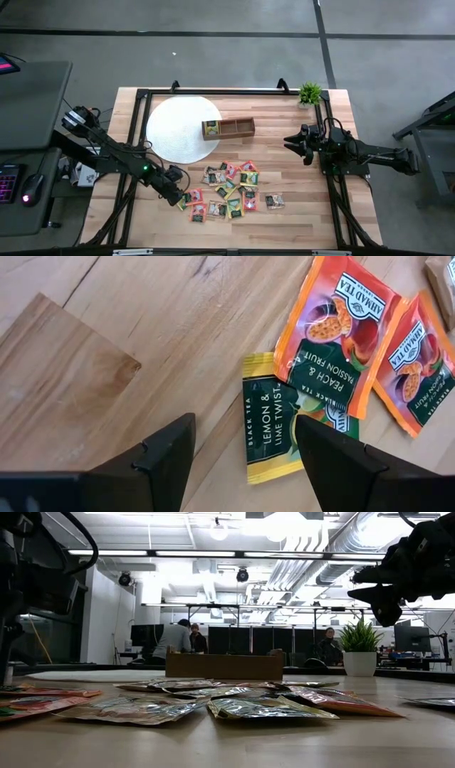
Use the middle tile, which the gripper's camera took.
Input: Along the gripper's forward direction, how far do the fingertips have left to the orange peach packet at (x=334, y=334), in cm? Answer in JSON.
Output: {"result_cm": 2.1}
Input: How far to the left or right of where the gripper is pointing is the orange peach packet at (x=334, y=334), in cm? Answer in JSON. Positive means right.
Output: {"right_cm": 4.3}
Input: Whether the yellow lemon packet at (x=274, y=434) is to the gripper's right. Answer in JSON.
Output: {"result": true}
